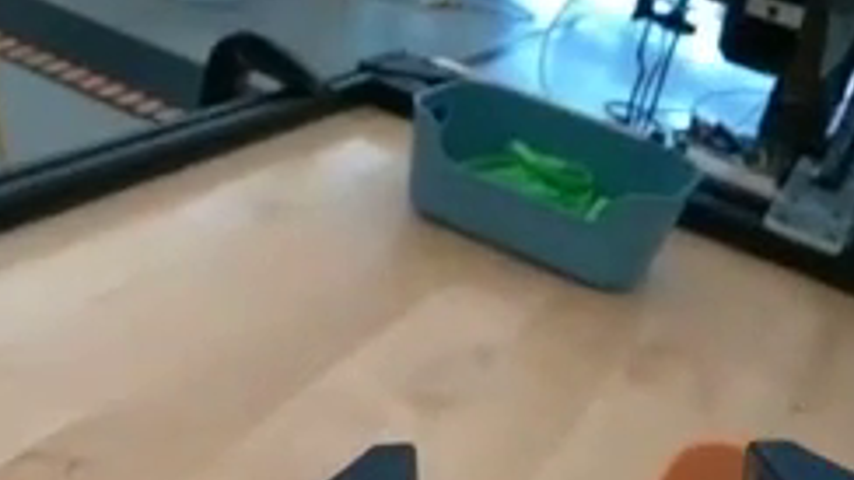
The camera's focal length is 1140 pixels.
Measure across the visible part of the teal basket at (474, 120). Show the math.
Actual span: about 14.4 cm
Edges: (415, 129), (667, 233)
Span in the image = sqrt((667 - 415)^2 + (233 - 129)^2) = 273 px
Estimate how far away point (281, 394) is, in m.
0.437
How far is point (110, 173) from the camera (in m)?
0.551
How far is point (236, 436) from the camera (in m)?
0.404
